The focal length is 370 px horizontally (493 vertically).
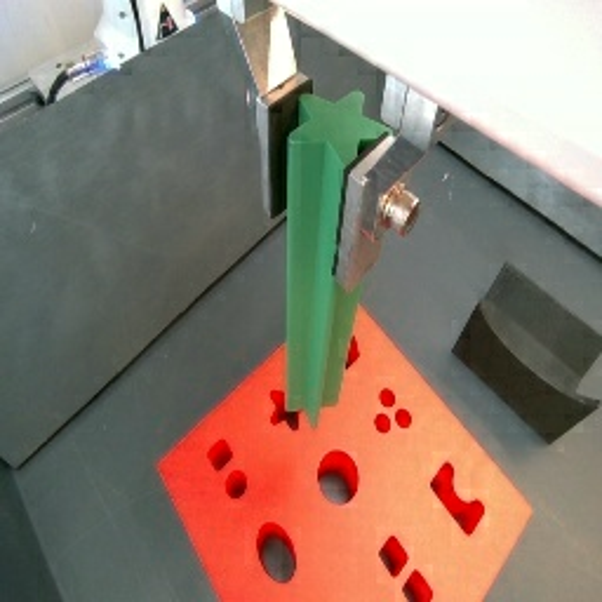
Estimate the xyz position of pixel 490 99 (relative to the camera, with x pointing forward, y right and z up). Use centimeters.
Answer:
(6.9, 3.7, 2.9)

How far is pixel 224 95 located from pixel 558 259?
469 mm

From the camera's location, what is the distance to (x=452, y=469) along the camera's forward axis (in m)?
0.325

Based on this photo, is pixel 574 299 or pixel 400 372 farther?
pixel 574 299

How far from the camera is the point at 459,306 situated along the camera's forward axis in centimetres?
45.8

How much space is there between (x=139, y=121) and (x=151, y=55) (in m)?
0.057

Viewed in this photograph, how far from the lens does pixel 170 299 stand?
0.438 metres

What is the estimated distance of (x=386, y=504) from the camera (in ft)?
1.019

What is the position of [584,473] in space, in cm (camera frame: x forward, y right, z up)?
(37.0, 29.5, -13.0)

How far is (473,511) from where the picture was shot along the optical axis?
31.6 centimetres

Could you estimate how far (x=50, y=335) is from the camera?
372 millimetres

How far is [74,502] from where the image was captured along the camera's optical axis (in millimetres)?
355

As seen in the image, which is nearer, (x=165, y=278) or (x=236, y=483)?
(x=236, y=483)

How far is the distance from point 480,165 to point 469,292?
0.185m

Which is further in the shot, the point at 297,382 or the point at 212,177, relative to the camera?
the point at 212,177

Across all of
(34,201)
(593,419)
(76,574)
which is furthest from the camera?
(593,419)

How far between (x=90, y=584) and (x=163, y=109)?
366mm

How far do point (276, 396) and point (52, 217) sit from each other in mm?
260

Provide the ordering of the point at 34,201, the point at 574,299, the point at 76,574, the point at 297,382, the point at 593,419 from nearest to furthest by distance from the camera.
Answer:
the point at 297,382
the point at 76,574
the point at 34,201
the point at 593,419
the point at 574,299

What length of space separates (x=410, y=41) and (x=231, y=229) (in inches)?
16.25

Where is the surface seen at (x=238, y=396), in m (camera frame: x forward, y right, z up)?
(0.352, -0.053, -0.066)

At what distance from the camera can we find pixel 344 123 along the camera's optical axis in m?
0.133

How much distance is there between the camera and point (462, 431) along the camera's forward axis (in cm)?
33.8
